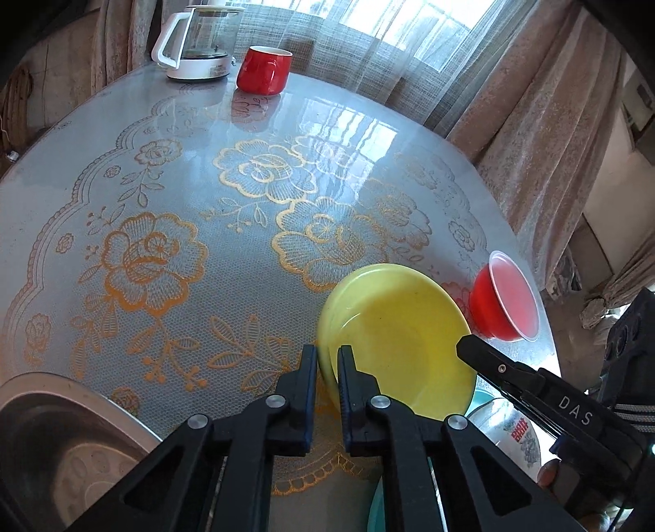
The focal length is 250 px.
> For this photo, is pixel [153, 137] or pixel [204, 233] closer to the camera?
pixel [204, 233]
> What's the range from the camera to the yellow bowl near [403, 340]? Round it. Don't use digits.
eighteen centimetres
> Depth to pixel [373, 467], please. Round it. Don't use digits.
fourteen centimetres
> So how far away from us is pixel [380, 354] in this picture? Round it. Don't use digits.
seventeen centimetres
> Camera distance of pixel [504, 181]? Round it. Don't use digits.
sixty-six centimetres
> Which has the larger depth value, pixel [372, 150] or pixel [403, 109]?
pixel [403, 109]
